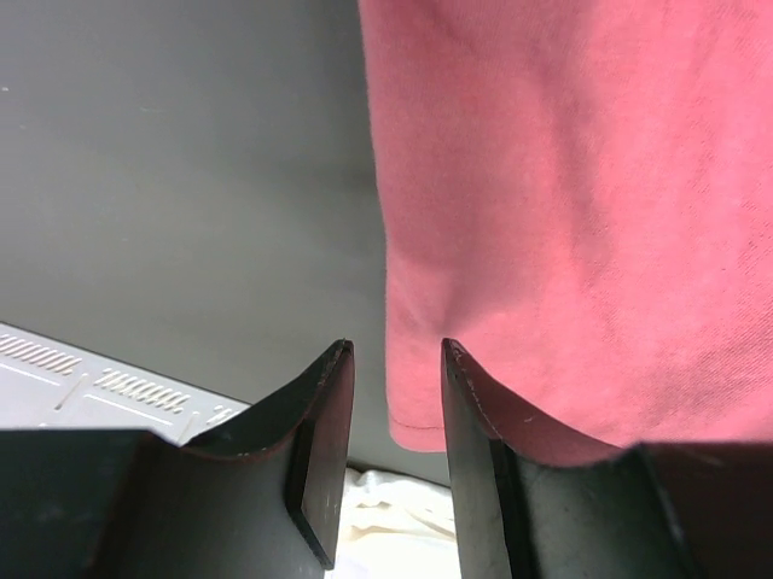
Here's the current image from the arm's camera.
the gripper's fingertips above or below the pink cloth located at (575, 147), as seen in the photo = Below.
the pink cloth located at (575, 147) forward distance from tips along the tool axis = 1.1 cm.
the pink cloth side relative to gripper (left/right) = Right.
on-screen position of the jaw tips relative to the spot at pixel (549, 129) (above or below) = Below.
